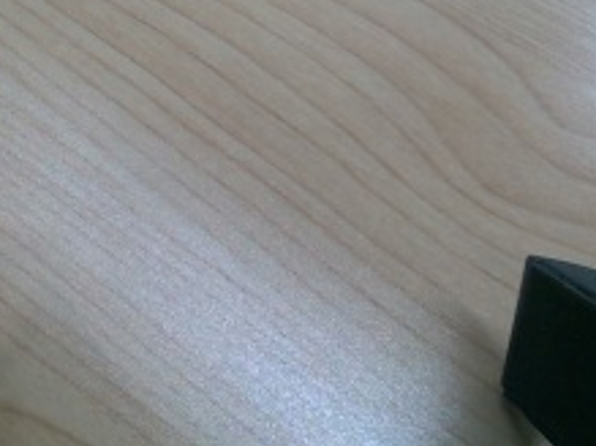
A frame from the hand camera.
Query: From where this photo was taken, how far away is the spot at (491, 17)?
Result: 15.0 centimeters
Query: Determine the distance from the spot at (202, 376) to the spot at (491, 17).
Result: 10.8 centimeters
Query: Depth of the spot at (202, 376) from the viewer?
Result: 9.8 centimeters
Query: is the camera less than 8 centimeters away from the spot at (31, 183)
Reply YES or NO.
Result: NO
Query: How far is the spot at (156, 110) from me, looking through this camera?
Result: 12.3 centimeters
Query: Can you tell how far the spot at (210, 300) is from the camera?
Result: 10.5 centimeters
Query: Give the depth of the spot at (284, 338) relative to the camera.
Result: 10.4 centimeters
